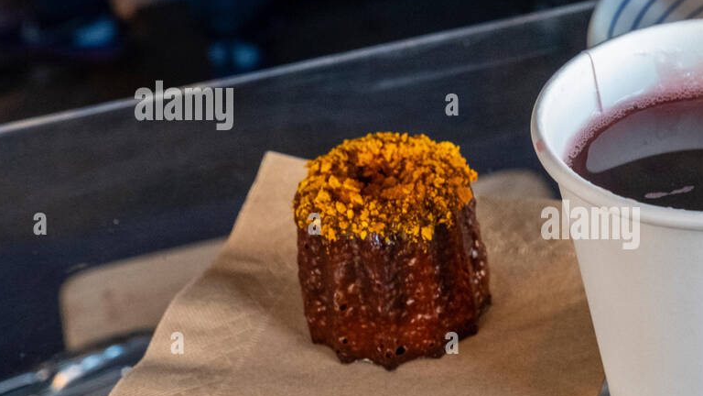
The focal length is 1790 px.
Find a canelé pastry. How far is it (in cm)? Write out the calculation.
Pixel: (391, 248)
Edge pixels: (383, 134), (395, 365)
Size in the image = sqrt((395 - 383)**2 + (365 - 134)**2) = 231 px
Real size ~ 5.5 cm
Distance from the camera = focal length * real size / size in the image = 1790 * 5.5 / 231 = 42.6 cm
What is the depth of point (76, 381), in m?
0.437
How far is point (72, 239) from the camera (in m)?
0.482
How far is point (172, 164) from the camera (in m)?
0.505
